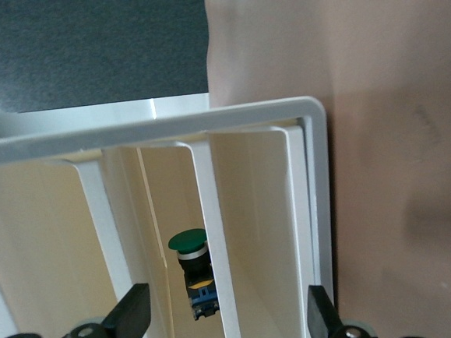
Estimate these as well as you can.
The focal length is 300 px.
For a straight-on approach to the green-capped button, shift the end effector 45 mm left and 3 mm up.
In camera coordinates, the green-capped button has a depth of 283 mm.
